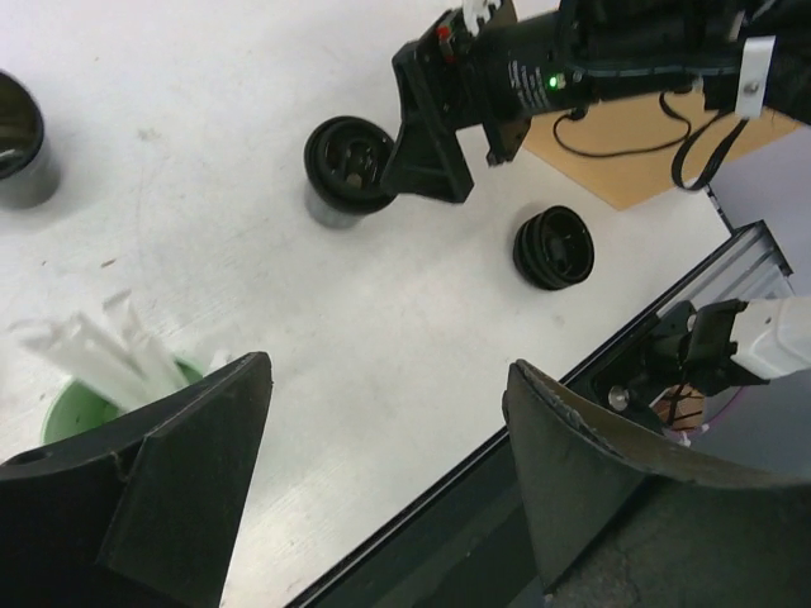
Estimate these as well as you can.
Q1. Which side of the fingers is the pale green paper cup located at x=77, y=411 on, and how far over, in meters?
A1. 0.210 left

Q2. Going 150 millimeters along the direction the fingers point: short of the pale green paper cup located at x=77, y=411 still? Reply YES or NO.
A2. NO.

